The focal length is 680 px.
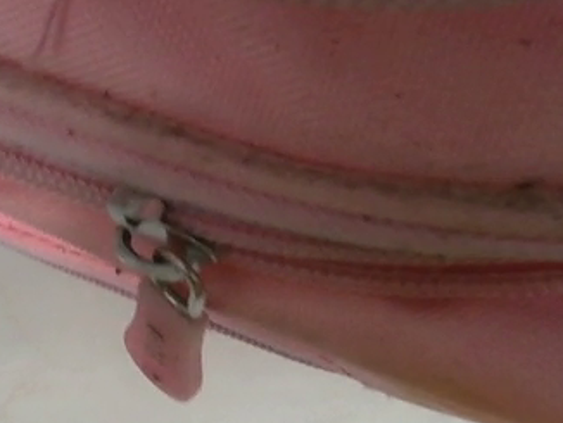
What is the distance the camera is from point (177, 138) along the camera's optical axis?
76 millimetres

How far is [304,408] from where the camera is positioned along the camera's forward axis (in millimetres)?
167

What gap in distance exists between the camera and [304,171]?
0.242 feet

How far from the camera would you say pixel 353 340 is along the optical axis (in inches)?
3.20

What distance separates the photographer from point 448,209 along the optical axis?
7.0cm

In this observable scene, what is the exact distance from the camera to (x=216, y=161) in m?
0.075

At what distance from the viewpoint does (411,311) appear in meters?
0.079

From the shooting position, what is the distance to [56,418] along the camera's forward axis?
0.603 feet

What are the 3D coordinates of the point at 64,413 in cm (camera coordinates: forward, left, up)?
(18.3, 6.1, -5.7)

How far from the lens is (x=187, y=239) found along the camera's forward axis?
79mm
